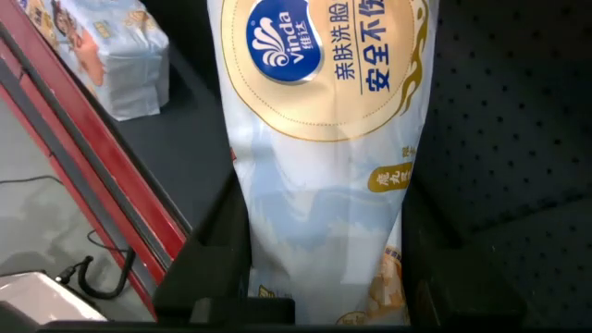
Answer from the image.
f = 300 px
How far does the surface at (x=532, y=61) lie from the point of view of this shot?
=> 29.4 cm.
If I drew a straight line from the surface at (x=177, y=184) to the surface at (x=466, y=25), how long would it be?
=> 36.1 cm.
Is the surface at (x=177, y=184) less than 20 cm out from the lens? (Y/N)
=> N.
